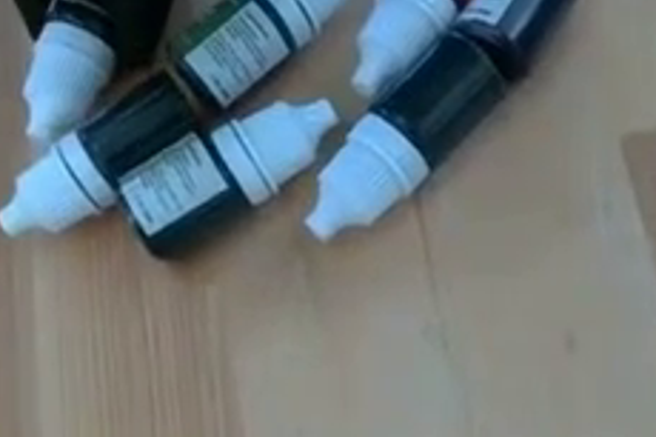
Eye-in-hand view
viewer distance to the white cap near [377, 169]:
18.4 centimeters
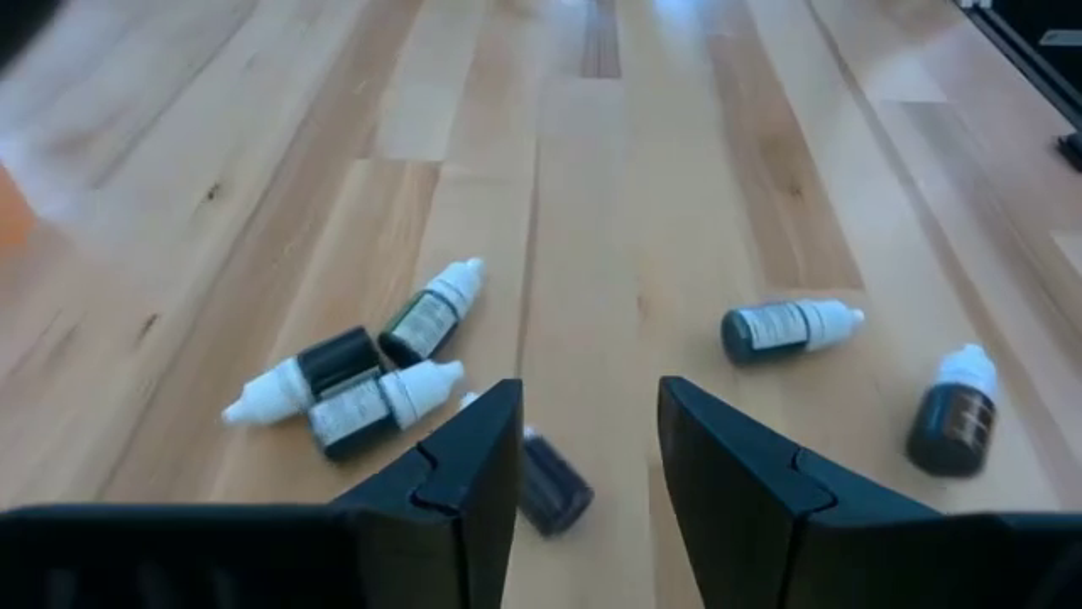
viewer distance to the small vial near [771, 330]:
17.9 centimeters
